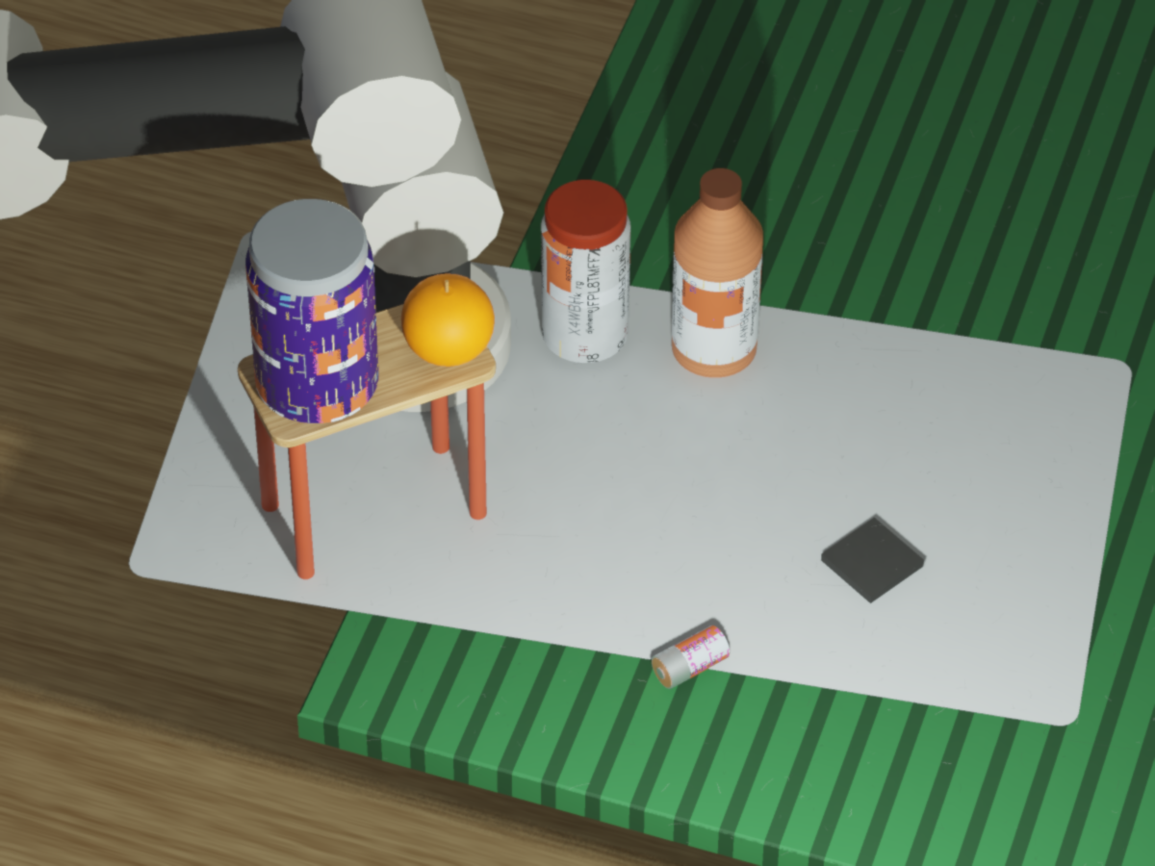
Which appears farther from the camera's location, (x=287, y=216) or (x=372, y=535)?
(x=372, y=535)

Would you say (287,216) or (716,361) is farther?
(716,361)

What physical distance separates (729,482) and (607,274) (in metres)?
0.177

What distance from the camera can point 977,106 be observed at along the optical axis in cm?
336.8

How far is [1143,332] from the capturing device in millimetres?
3212

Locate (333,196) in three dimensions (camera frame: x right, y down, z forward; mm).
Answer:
(-244, -236, 4243)

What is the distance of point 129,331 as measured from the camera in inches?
162.39

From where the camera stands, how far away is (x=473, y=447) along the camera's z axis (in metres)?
3.030

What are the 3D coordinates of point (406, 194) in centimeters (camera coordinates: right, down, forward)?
(-12.0, -16.8, 299.0)

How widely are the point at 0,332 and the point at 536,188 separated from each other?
0.555 meters

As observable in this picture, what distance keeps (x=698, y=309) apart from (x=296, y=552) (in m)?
0.352

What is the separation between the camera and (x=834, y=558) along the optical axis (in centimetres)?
305.8

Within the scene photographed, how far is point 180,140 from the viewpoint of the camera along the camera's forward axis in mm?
2994

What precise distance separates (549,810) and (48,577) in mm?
533

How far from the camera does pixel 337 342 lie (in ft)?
9.431

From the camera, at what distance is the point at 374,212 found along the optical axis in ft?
9.826

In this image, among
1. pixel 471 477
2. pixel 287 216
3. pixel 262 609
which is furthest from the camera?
pixel 262 609
